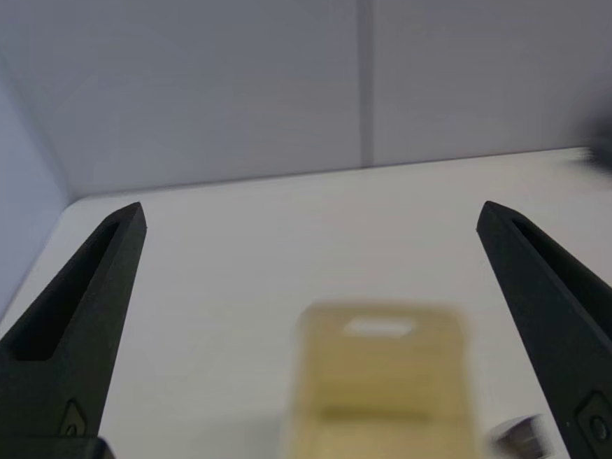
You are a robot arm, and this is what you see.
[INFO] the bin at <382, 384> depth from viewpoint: 31.6 centimeters
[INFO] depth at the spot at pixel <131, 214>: 11.0 centimeters
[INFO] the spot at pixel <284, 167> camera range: 59.2 centimeters
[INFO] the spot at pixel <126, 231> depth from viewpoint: 10.3 centimeters
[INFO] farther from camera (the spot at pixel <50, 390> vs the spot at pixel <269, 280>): the spot at pixel <269, 280>
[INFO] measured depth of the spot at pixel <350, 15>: 47.4 centimeters
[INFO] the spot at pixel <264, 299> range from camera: 44.4 centimeters
